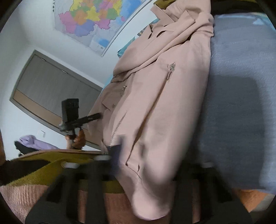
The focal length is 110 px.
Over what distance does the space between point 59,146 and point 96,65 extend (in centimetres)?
143.9

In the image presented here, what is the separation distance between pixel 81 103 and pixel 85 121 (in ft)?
4.446

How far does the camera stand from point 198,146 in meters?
0.093

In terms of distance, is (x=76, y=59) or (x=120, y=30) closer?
(x=120, y=30)

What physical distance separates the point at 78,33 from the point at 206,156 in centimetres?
101.9

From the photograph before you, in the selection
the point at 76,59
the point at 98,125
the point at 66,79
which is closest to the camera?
the point at 98,125

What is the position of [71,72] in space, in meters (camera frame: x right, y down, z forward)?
(-1.028, -0.652, 1.340)

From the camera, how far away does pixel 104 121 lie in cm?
33.6

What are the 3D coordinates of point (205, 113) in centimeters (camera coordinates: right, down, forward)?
(7.3, -0.1, 9.9)

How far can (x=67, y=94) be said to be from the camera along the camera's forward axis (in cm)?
136.1

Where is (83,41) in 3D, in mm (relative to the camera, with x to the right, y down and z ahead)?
(-472, -633, 683)

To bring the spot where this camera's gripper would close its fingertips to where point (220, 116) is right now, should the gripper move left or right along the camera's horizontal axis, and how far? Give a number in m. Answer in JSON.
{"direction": "right", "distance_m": 0.082}

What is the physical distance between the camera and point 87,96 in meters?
1.499

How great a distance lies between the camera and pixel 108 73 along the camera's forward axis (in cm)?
116.7

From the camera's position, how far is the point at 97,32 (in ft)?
1.823

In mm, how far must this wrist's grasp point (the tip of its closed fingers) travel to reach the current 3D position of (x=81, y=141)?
327

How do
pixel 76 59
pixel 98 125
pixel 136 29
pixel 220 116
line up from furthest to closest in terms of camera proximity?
pixel 76 59 → pixel 136 29 → pixel 98 125 → pixel 220 116

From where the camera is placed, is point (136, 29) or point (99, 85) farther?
point (99, 85)

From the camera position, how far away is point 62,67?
1.245 meters

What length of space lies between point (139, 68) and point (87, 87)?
1.468m

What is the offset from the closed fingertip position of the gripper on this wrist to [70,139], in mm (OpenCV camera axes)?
(-257, 60, 209)

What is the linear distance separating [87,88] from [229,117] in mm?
1709

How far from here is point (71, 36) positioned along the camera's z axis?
630 mm

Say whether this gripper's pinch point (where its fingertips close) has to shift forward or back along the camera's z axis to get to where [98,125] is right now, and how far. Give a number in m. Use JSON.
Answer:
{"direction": "forward", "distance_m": 0.231}

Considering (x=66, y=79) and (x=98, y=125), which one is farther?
(x=66, y=79)

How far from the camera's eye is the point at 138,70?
28.6 centimetres

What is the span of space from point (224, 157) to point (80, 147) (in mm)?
436
